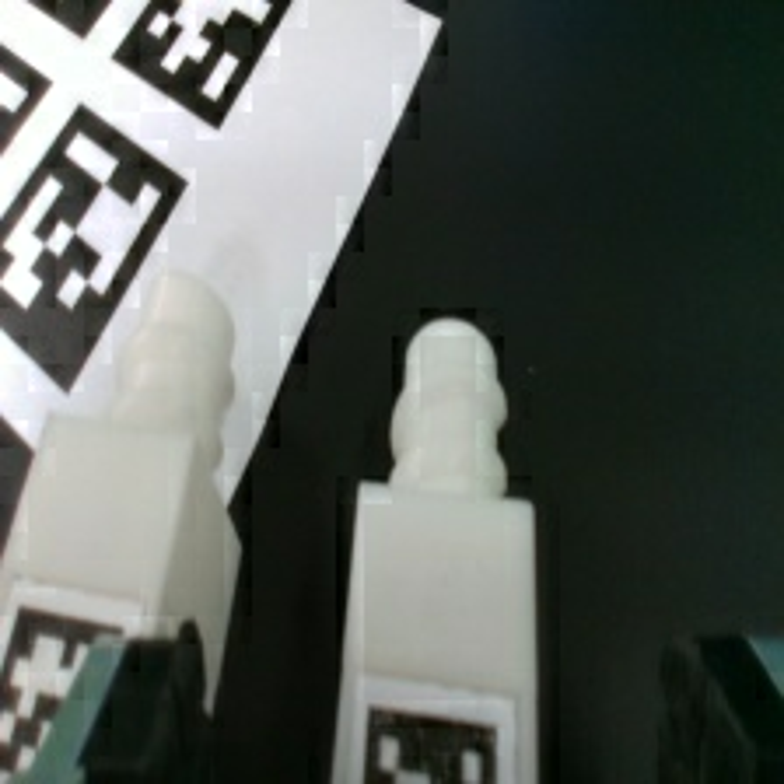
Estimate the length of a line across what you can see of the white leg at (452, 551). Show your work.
True size ≈ 2.9 cm
Edge pixels: (351, 551), (533, 551)
Apparent size = 533 − 351 = 182 px
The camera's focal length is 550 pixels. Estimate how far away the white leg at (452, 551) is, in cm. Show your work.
Distance = focal length × true size ÷ apparent size = 550 × 2.9 ÷ 182 = 8.8 cm
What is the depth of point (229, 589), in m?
0.12
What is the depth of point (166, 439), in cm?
10.2
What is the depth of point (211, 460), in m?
0.12
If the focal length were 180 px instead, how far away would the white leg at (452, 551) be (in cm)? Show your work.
Distance = focal length × true size ÷ apparent size = 180 × 2.9 ÷ 182 = 2.9 cm
